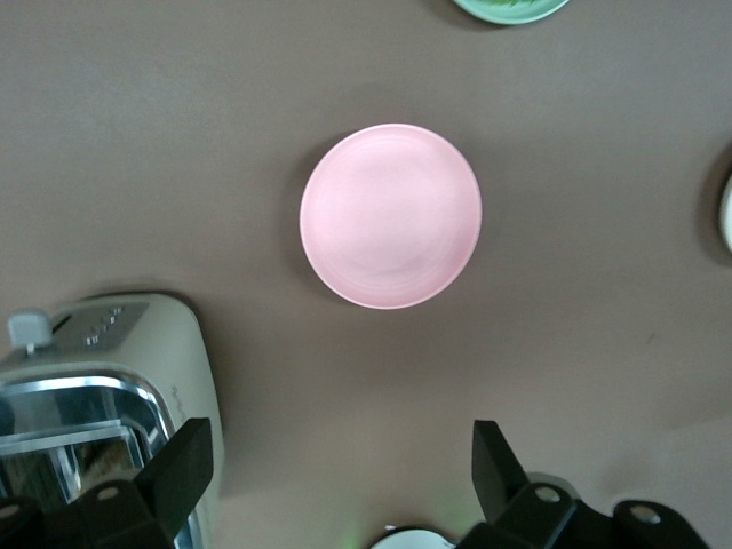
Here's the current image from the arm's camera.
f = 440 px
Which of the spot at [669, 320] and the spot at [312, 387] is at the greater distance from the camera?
The spot at [669, 320].
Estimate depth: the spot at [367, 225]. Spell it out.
Forty-nine centimetres.
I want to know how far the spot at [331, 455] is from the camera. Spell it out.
Fifty-eight centimetres.
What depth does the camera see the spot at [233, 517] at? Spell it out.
Fifty-eight centimetres.
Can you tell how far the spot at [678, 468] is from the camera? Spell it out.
Seventy-three centimetres.
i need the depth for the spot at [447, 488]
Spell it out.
Sixty-four centimetres.
